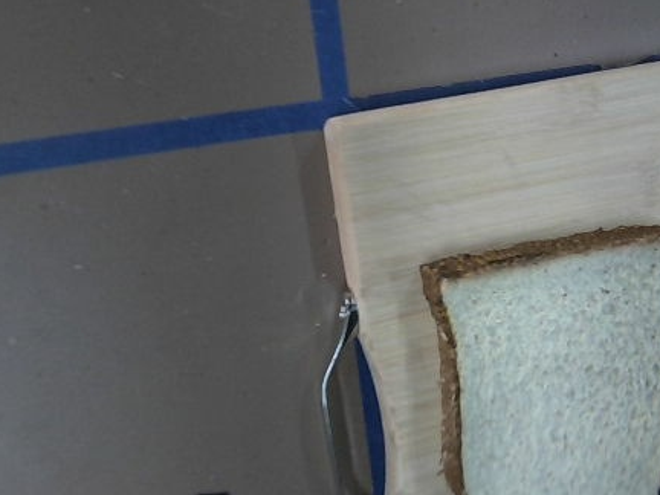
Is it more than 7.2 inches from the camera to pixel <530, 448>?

Yes

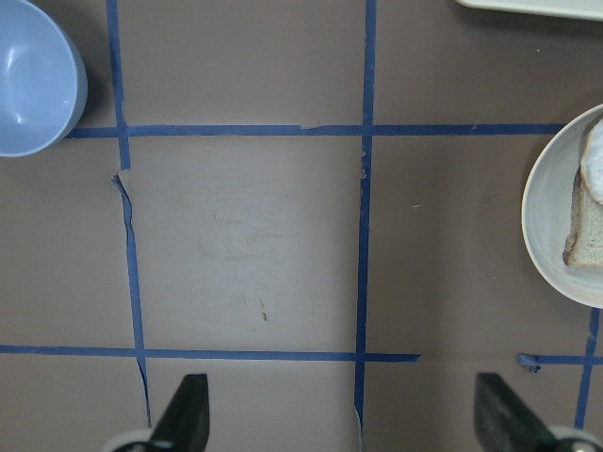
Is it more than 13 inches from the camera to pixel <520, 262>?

Yes

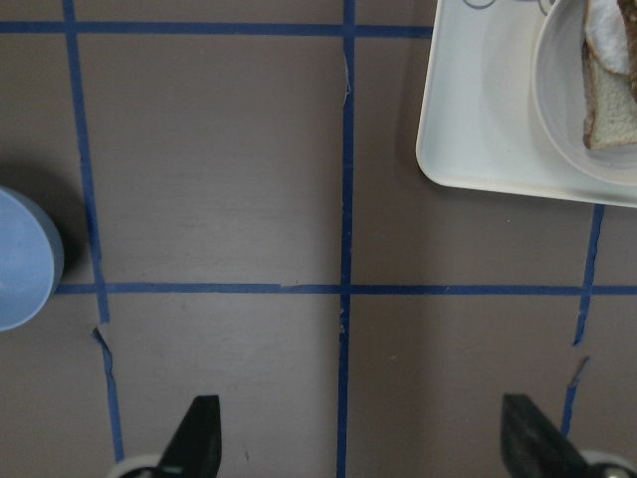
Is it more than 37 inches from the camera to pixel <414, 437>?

No

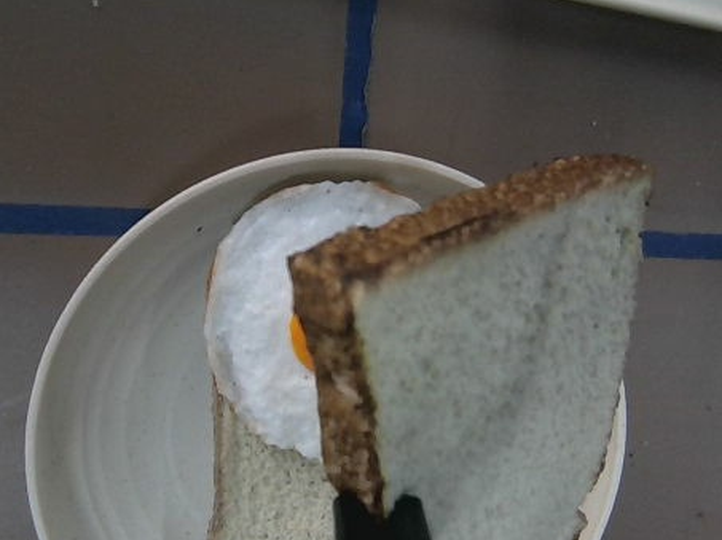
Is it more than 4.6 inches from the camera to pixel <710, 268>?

Yes

